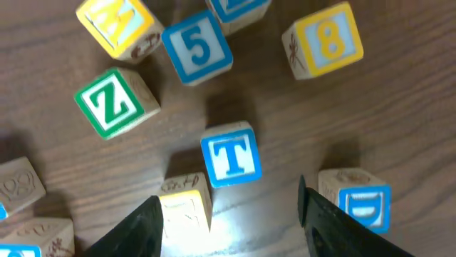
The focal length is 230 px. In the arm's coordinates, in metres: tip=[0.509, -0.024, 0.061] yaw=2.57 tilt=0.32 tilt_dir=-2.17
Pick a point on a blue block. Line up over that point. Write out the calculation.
Blue block: pixel (230, 148)
Spot straight below the gripper: (225, 182)
Offset right in the image: about 0.003 m
Offset up in the image: about 0.020 m
Image right, in the arm's axes = (cos(yaw), sin(yaw)) = (cos(2.57), sin(2.57)) = (-0.841, 0.541)
Image up, in the arm's axes = (-sin(yaw), cos(yaw)) = (-0.541, -0.841)
Move = offset right * image right + offset up * image up = 0.003 * (-0.841, 0.541) + 0.020 * (-0.541, -0.841) = (-0.013, -0.015) m
Target = tip + move = (0.509, -0.024) + (-0.013, -0.015) = (0.496, -0.039) m
Length of the move = sqrt((-0.013)^2 + (-0.015)^2) = 0.01985 m
Lined up before the move (within 0.02 m)? 0.01985 < 0.02, so yes
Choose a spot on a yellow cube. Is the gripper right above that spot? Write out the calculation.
Yellow cube: pixel (121, 23)
Spot straight below the gripper: (225, 182)
Offset right in the image: about -0.053 m
Offset up in the image: about 0.085 m
Image right, in the arm's axes = (cos(yaw), sin(yaw)) = (cos(2.57), sin(2.57)) = (-0.841, 0.541)
Image up, in the arm's axes = (-sin(yaw), cos(yaw)) = (-0.541, -0.841)
Move = offset right * image right + offset up * image up = -0.053 * (-0.841, 0.541) + 0.085 * (-0.541, -0.841) = (-0.001, -0.100) m
Target = tip + move = (0.509, -0.024) + (-0.001, -0.100) = (0.508, -0.124) m
Length of the move = sqrt((-0.001)^2 + (-0.100)^2) = 0.100 m
Lined up (within 0.02 m)? 0.100 >= 0.02, so no
